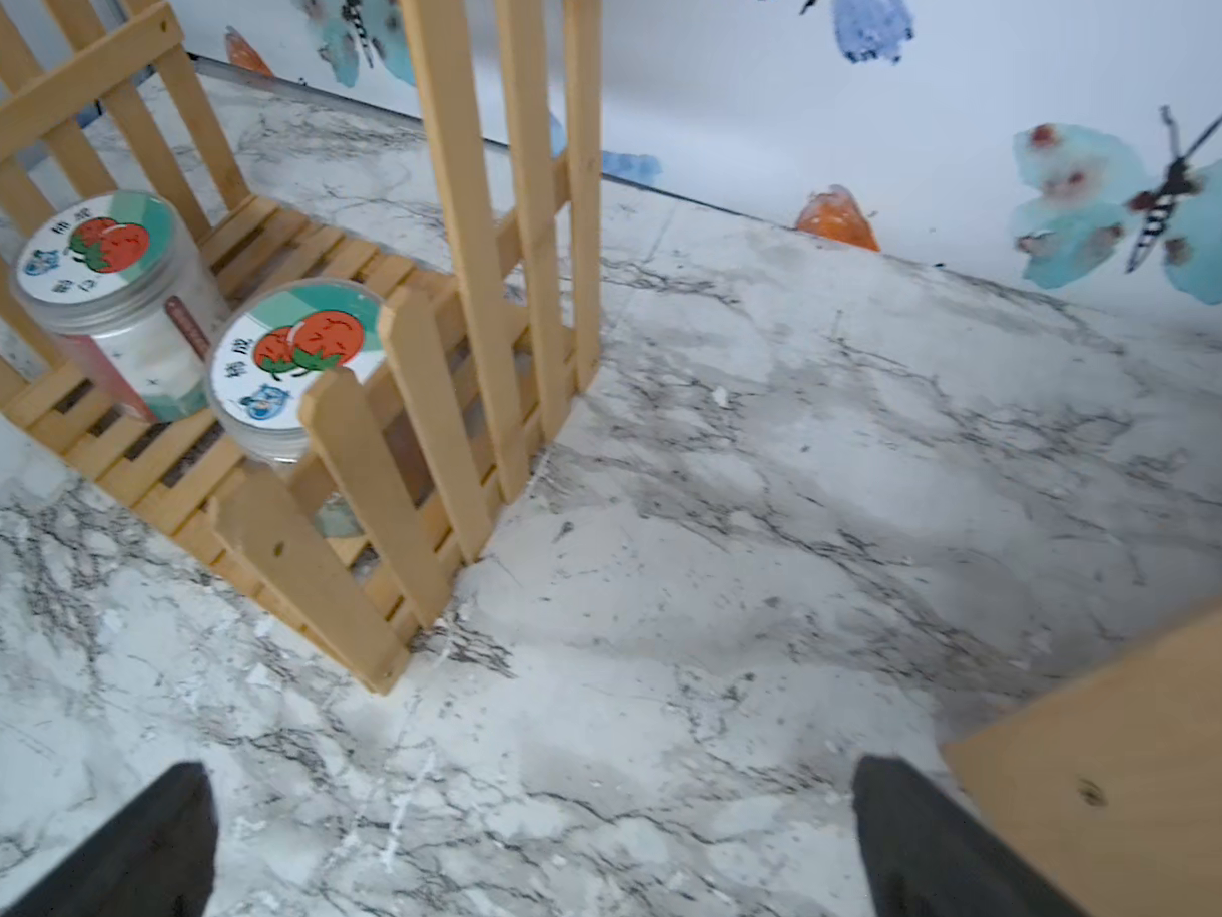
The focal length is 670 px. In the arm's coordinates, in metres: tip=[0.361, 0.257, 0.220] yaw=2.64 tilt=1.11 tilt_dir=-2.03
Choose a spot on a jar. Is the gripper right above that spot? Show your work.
Jar: pixel (117, 287)
Spot straight below the gripper: (560, 911)
Error right in the image ≈ -0.199 m
Error up in the image ≈ 0.217 m
Image right, in the arm's axes = (cos(yaw), sin(yaw)) = (cos(2.64), sin(2.64)) = (-0.877, 0.481)
Image up, in the arm's axes = (-sin(yaw), cos(yaw)) = (-0.481, -0.877)
Move = error right × image right + error up × image up = -0.199 × (-0.877, 0.481) + 0.217 × (-0.481, -0.877) = (0.070, -0.286) m
Target = tip + move = (0.361, 0.257) + (0.070, -0.286) = (0.431, -0.029) m
Length of the move = √(0.070² + (-0.286)²) = 0.294 m
Lined up (within 0.02 m)? 0.294 ≥ 0.02, so no
